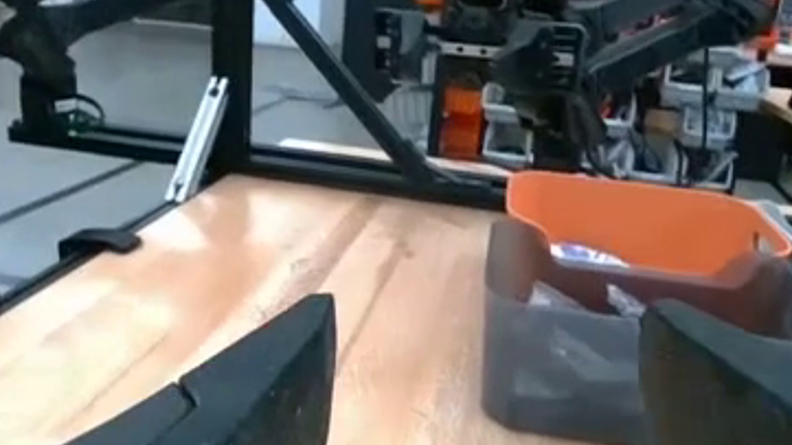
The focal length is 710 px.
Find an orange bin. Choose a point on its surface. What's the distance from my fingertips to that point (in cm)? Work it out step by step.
Where the fingertips would meet: at (483, 321), depth ≈ 10.9 cm
Orange bin: at (676, 231), depth ≈ 61.5 cm
Forward = object depth - fingertip depth = 61.5 - 10.9 = 50.6 cm
Right of the fingertips ≈ 21.7 cm
Down from the fingertips ≈ 0.8 cm
Total distance = √(forward² + right² + down²) = √(50.6² + 21.7² + 0.8²) = 55.1 cm
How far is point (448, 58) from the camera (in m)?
0.61
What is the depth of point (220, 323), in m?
0.48
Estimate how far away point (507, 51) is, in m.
0.55
